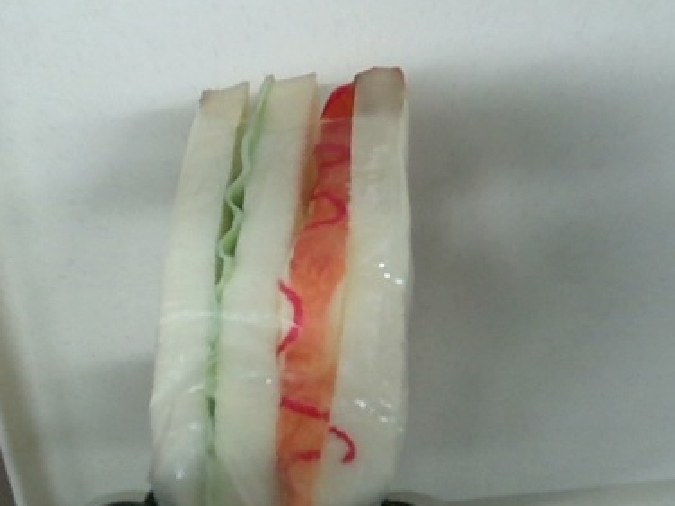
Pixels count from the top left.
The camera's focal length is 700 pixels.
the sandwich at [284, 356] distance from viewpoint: 120 millimetres
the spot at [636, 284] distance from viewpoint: 220 millimetres
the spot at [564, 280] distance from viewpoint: 218 millimetres
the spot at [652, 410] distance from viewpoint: 235 millimetres
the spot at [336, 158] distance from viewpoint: 146 millimetres
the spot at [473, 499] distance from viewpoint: 244 millimetres
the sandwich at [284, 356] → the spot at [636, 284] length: 144 millimetres
